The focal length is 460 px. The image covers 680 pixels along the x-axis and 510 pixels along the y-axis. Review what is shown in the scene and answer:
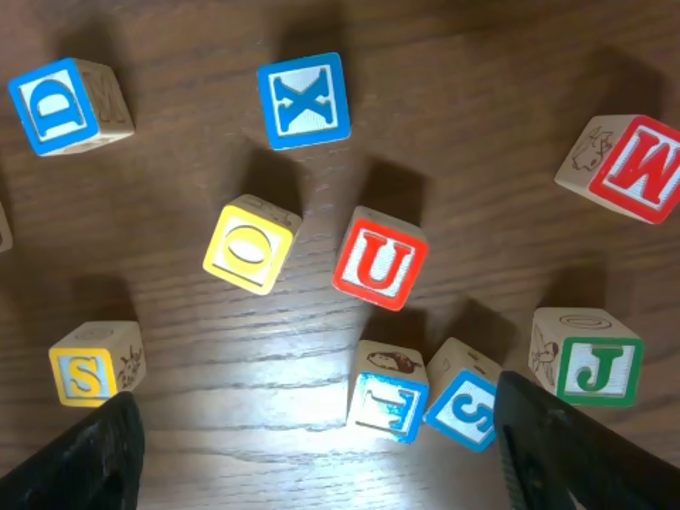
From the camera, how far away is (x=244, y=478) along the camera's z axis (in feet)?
0.809

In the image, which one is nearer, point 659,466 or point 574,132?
point 659,466

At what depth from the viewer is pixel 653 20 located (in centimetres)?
18.2

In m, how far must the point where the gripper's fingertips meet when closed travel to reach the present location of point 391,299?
0.095

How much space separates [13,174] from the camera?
0.206m

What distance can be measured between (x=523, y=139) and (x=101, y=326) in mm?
210

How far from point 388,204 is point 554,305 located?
8.7cm

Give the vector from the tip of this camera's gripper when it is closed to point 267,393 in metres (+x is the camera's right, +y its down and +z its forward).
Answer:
(-0.030, 0.036, 0.137)

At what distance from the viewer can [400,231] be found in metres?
0.177

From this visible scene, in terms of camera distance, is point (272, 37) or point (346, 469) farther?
point (346, 469)

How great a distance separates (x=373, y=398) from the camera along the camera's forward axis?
0.640 feet

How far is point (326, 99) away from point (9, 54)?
0.149 m

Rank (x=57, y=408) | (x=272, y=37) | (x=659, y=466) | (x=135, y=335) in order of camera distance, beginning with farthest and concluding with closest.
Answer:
(x=57, y=408), (x=135, y=335), (x=272, y=37), (x=659, y=466)

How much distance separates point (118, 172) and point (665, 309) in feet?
0.828

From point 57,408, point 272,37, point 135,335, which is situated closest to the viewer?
point 272,37

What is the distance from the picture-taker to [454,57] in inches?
7.36

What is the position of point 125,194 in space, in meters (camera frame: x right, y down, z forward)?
(-0.100, -0.028, 0.207)

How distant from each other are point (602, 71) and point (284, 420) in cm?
21.1

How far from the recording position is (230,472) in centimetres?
24.6

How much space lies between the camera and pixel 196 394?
0.767 feet

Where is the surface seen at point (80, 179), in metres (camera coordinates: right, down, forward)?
(-0.122, -0.035, 0.206)

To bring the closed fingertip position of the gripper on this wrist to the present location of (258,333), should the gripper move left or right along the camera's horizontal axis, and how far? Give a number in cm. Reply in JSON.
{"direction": "left", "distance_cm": 3.2}

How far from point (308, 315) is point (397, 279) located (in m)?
0.057

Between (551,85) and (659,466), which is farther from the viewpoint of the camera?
(551,85)

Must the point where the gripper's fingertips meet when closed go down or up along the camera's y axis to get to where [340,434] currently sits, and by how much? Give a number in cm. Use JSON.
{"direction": "down", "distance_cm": 5.7}

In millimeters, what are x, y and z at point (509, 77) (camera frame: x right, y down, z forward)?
(67, -71, 188)

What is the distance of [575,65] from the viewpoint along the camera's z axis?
0.187 m
